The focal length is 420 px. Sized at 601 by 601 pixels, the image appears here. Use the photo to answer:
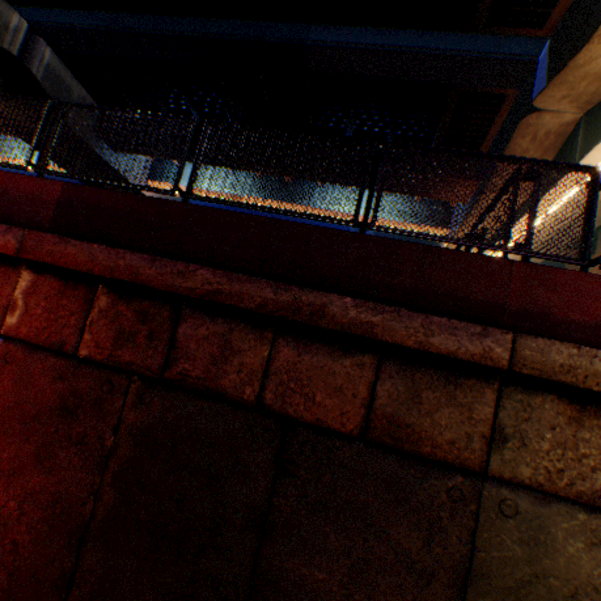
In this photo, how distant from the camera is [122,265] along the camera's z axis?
5.07 m

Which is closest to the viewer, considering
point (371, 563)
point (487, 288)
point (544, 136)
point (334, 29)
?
point (371, 563)

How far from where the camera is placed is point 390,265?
5.04 m

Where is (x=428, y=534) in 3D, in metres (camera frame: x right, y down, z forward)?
(1.26, 2.33, 4.35)

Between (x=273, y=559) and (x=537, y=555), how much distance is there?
2564 mm

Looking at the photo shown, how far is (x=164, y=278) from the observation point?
497cm

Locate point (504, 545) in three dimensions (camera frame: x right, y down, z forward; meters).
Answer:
(1.94, 2.35, 4.26)

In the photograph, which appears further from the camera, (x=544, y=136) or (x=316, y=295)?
(x=544, y=136)

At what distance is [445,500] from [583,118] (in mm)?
12097

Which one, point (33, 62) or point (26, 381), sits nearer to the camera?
point (26, 381)

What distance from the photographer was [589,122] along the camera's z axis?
1152 centimetres

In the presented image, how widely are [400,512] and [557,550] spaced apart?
56.3 inches

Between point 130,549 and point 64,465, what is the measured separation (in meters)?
1.27

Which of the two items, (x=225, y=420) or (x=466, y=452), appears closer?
(x=466, y=452)

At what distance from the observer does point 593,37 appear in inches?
339

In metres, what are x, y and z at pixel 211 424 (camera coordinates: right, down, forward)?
(-1.04, 1.43, 4.79)

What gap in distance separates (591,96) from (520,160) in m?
8.24

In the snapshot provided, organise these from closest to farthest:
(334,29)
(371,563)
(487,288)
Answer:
(371,563) → (487,288) → (334,29)

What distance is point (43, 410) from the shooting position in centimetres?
508

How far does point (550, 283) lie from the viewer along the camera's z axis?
479cm

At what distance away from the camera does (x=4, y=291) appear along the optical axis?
213 inches

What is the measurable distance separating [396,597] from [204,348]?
320 centimetres

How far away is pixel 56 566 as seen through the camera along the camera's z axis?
4713 millimetres
